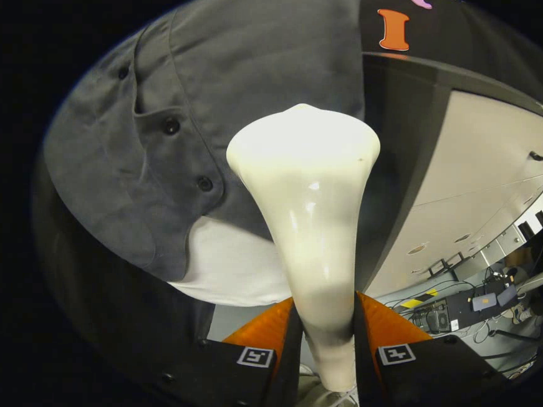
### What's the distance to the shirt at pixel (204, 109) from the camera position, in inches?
Depth: 6.4 in.

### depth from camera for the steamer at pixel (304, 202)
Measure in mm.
Around 105 mm.

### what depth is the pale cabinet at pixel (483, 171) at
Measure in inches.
Depth: 5.1 in.

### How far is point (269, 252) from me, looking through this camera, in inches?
Roughly 11.1 in.

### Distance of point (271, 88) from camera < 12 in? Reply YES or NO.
YES.

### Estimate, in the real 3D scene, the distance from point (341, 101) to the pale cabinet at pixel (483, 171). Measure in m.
I'd say 0.182 m.

